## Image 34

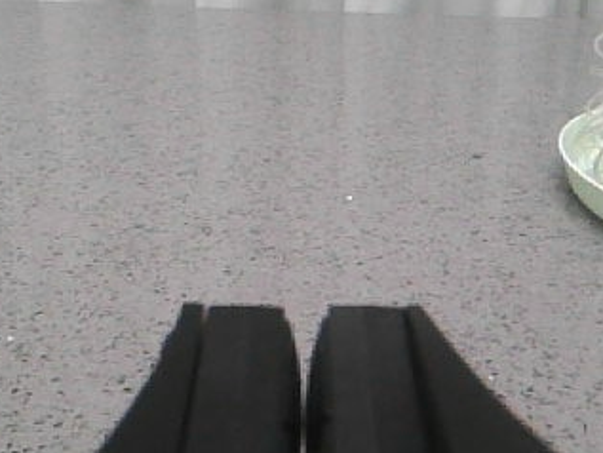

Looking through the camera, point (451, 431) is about 87 mm away.
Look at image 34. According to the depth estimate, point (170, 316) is 320 mm from the camera.
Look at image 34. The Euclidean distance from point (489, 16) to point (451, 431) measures 734 mm.
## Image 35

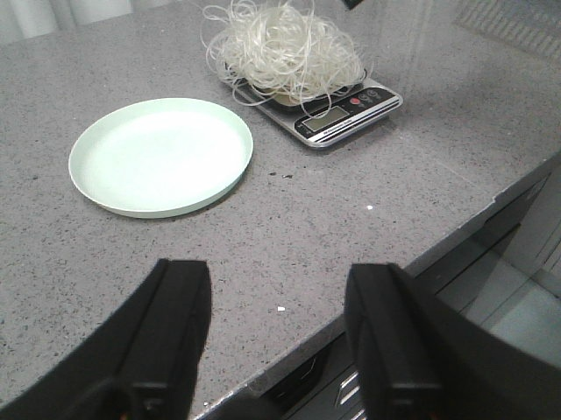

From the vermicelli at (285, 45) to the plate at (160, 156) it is 177 mm.
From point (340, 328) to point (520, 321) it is 1135 mm.
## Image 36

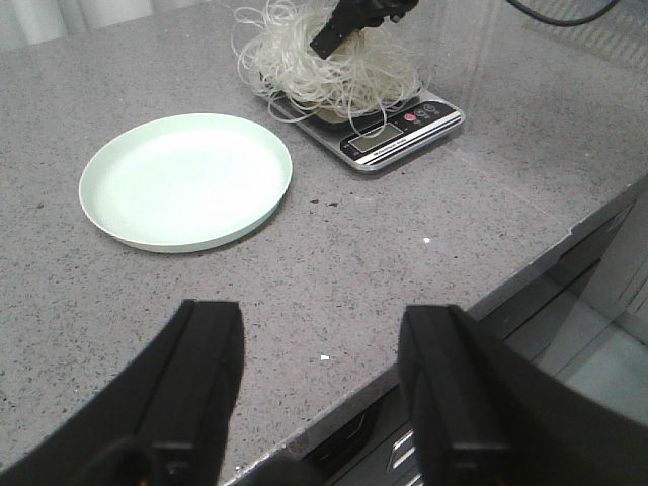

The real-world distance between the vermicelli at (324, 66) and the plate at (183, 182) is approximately 166 mm.
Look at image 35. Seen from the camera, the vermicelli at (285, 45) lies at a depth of 457 mm.
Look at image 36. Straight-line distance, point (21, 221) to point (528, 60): 600 mm.
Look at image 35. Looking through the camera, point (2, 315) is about 328 mm away.
